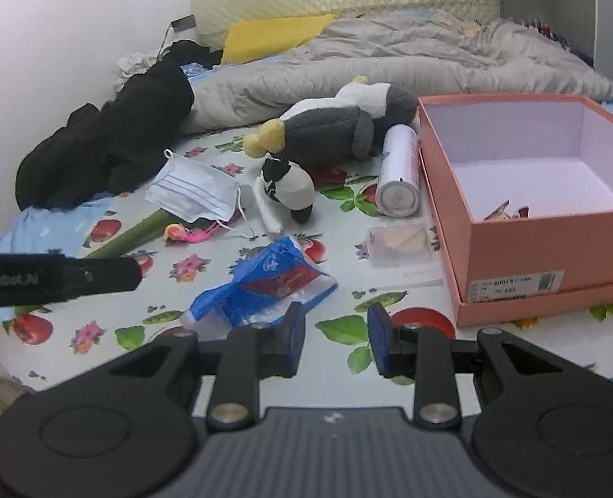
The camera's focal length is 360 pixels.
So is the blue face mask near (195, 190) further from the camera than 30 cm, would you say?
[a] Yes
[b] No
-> a
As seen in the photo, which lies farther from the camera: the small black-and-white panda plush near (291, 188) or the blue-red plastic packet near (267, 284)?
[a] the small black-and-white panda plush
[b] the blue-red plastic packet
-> a
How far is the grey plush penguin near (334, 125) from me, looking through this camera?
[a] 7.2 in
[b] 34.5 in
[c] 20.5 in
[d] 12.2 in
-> c
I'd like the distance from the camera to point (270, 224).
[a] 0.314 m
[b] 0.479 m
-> b
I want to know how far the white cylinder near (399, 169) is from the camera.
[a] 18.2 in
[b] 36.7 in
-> a
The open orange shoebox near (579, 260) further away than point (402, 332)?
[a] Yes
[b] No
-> a
